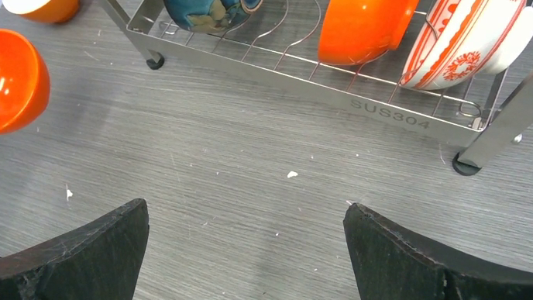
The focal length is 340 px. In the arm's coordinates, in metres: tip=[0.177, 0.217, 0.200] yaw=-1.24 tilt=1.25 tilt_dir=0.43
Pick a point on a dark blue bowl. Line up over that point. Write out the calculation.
Dark blue bowl: pixel (209, 5)
Where the gripper would land: (305, 256)
Error right in the picture ≈ -0.058 m
Error up in the picture ≈ 0.215 m
Picture right, in the arm's axes = (cos(yaw), sin(yaw)) = (cos(-1.24), sin(-1.24)) = (0.325, -0.946)
Picture up, in the arm's axes = (-sin(yaw), cos(yaw)) = (0.946, 0.325)
Move = error right × picture right + error up × picture up = -0.058 × (0.325, -0.946) + 0.215 × (0.946, 0.325) = (0.185, 0.125) m
New position = tip + move = (0.177, 0.217) + (0.185, 0.125) = (0.362, 0.342) m
Distance to move = √(0.185² + 0.125²) = 0.223 m
Lined up to begin with (within 0.02 m)? 0.223 ≥ 0.02, so no
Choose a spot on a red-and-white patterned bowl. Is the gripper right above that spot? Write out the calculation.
Red-and-white patterned bowl: pixel (479, 7)
Where the gripper would land: (305, 256)
Error right in the picture ≈ 0.136 m
Error up in the picture ≈ 0.132 m
Picture right, in the arm's axes = (cos(yaw), sin(yaw)) = (cos(-1.24), sin(-1.24)) = (0.325, -0.946)
Picture up, in the arm's axes = (-sin(yaw), cos(yaw)) = (0.946, 0.325)
Move = error right × picture right + error up × picture up = 0.136 × (0.325, -0.946) + 0.132 × (0.946, 0.325) = (0.169, -0.086) m
New position = tip + move = (0.177, 0.217) + (0.169, -0.086) = (0.346, 0.131) m
Distance to move = √(0.169² + (-0.086)²) = 0.190 m
Lined up (within 0.02 m)? 0.190 ≥ 0.02, so no
